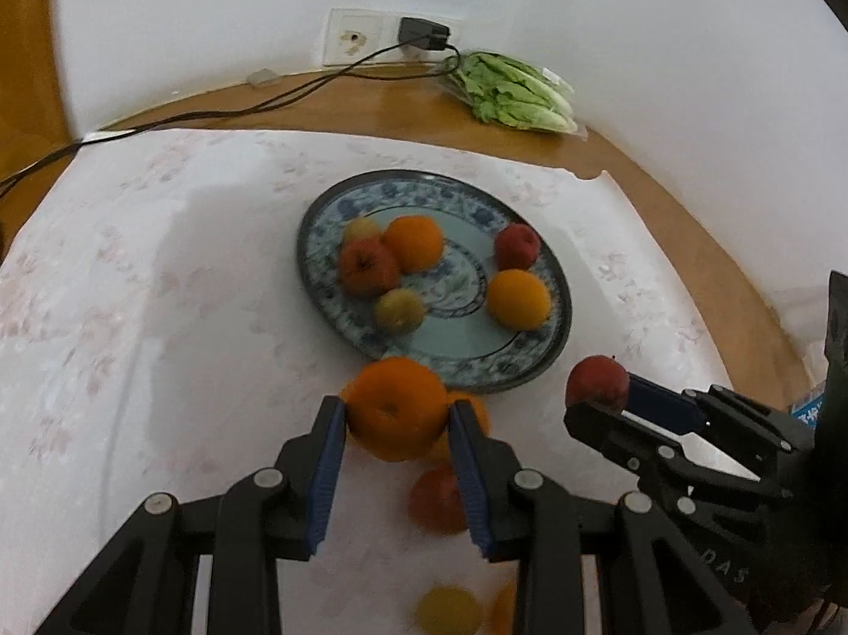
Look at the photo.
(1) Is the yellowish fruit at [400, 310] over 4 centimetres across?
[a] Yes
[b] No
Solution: [b] No
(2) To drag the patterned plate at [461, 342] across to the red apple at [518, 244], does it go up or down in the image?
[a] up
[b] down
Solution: [a] up
